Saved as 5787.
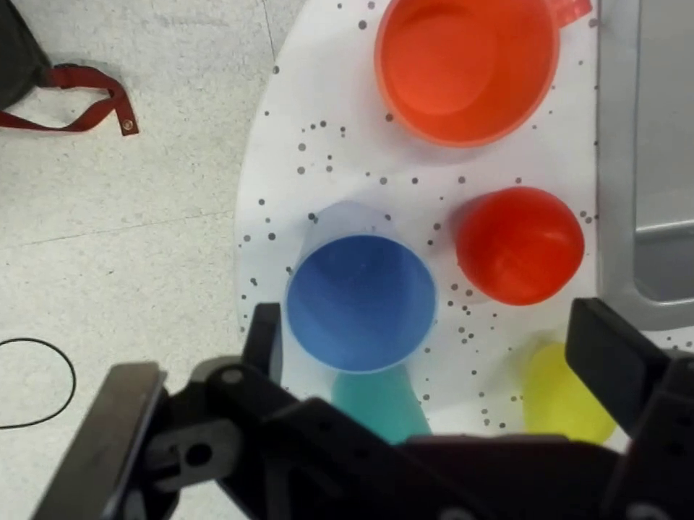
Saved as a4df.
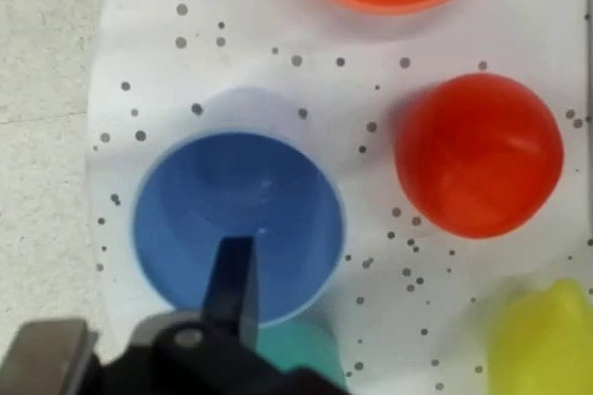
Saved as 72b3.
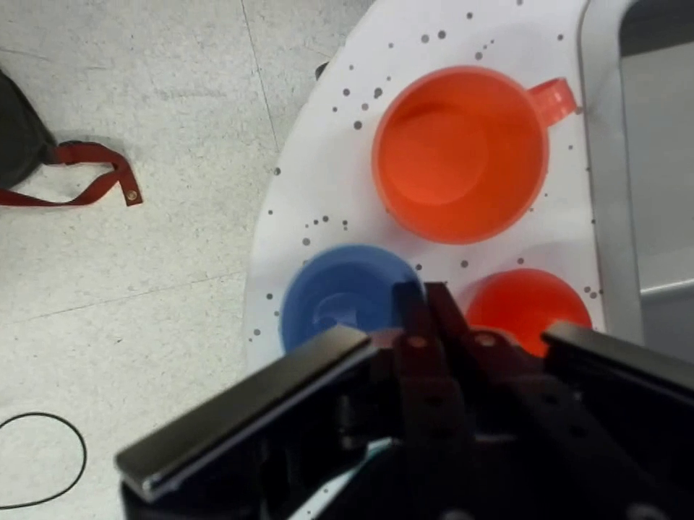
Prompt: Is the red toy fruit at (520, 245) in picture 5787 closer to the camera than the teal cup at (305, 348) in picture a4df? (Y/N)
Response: Y

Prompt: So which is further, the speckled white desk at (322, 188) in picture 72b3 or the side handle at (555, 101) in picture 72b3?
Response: The speckled white desk

